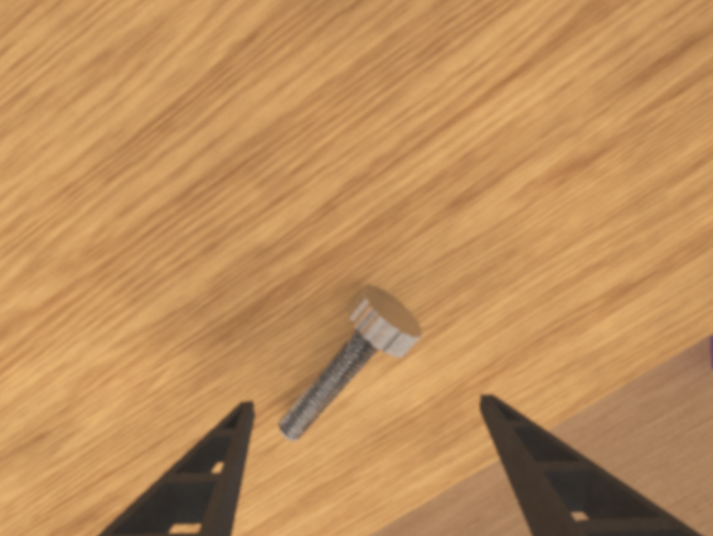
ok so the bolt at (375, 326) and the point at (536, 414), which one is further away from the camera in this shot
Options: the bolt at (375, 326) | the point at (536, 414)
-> the point at (536, 414)
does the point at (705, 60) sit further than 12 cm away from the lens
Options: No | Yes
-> Yes
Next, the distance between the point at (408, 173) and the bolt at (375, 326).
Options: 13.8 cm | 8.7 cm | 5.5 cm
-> 5.5 cm
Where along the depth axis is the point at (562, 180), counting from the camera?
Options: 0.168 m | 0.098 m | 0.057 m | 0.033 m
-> 0.168 m
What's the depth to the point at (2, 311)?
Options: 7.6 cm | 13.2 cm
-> 13.2 cm
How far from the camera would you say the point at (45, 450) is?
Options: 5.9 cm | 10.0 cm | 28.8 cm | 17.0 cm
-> 17.0 cm
